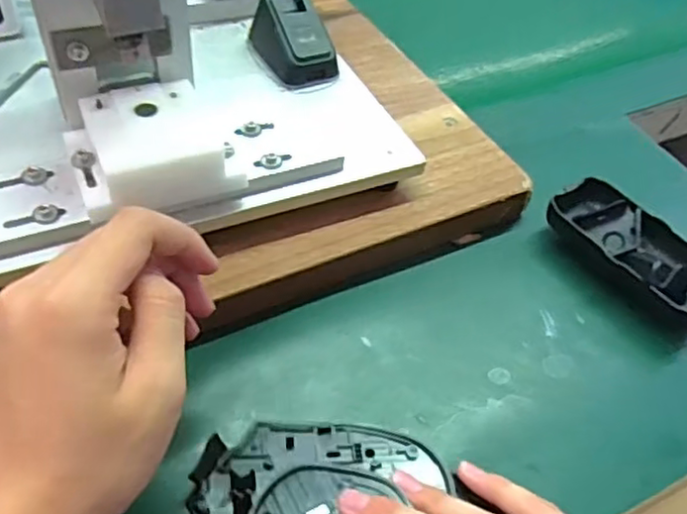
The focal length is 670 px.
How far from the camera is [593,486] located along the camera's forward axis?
0.33 m

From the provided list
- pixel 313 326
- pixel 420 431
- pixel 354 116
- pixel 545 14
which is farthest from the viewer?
pixel 545 14

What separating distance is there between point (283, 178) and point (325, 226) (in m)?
0.04

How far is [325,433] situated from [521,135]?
0.29m

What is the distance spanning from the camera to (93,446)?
22.7cm

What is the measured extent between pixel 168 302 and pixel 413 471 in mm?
145

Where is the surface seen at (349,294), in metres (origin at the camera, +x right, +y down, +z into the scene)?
(0.004, 0.022, 0.391)

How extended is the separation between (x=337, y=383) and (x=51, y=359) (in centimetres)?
16.5

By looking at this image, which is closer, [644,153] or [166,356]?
[166,356]

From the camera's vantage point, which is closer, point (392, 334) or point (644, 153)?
point (392, 334)

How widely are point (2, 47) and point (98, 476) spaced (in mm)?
316

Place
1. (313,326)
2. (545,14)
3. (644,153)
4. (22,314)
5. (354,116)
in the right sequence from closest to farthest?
(22,314)
(313,326)
(354,116)
(644,153)
(545,14)

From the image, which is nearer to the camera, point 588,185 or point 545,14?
point 588,185

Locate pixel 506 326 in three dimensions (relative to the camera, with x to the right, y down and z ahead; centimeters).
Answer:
(9.5, 4.1, 39.1)

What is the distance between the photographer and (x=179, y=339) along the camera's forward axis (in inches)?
9.86

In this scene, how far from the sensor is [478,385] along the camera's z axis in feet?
1.19

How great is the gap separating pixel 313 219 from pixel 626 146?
0.877ft

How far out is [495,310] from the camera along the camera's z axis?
1.300ft

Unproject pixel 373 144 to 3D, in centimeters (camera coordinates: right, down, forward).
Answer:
(1.8, -6.7, 40.2)

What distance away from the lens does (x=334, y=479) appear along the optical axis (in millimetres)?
302

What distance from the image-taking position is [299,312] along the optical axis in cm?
38.2

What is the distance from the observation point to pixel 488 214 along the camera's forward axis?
0.42 m

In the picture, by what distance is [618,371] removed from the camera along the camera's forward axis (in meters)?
0.38
